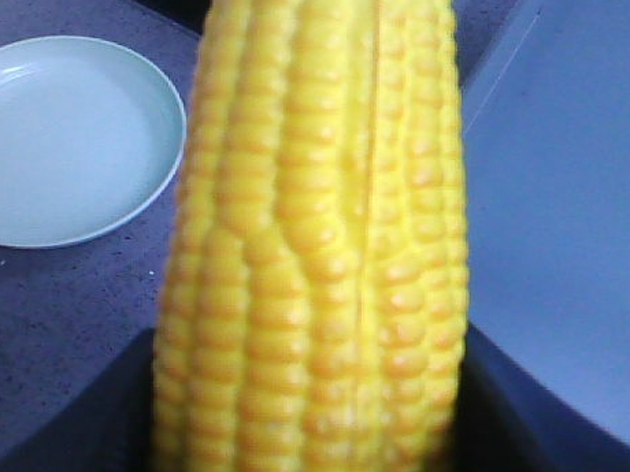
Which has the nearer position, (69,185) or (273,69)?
(273,69)

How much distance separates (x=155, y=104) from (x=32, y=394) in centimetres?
23.9

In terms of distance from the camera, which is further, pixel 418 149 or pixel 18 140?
pixel 18 140

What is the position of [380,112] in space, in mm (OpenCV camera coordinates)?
(8, -16, 89)

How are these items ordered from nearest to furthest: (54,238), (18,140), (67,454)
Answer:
(67,454) → (54,238) → (18,140)

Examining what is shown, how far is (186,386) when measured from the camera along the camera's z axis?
0.294 ft

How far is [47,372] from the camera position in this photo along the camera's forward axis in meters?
0.44

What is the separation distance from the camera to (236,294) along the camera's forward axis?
8.7cm

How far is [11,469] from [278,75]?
0.183 ft

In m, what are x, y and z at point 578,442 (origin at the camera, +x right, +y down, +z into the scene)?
(0.030, 0.023, 0.080)

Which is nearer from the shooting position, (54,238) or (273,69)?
(273,69)

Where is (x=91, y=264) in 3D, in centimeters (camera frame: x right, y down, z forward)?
(-16.0, 2.1, 48.1)

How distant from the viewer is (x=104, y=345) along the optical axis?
0.45 metres

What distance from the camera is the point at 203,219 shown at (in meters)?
0.09

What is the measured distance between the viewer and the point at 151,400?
96mm

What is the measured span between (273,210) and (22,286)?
1.420 ft

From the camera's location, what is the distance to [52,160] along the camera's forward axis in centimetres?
51.6

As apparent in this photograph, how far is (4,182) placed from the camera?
501mm

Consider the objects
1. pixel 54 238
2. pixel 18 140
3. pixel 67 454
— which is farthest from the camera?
pixel 18 140

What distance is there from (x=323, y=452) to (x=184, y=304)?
0.03 metres

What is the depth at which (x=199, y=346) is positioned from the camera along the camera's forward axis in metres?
0.09

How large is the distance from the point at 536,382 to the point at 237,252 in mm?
44

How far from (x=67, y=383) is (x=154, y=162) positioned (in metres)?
0.17
